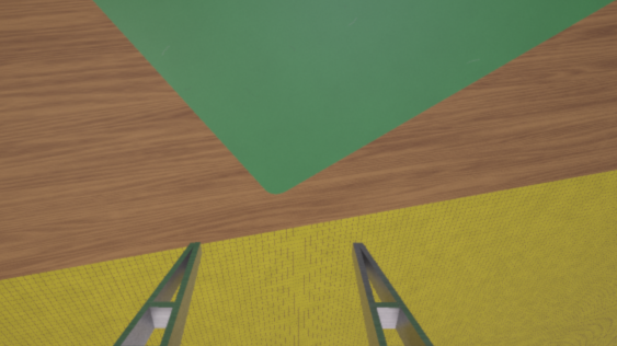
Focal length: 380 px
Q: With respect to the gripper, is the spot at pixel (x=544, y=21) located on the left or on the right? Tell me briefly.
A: From what I can see, right.
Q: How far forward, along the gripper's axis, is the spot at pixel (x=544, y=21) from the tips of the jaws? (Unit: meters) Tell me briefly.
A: 0.214 metres or so.
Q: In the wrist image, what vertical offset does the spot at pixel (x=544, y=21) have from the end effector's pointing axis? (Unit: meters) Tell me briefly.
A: That's 0.040 metres up, gripper frame.
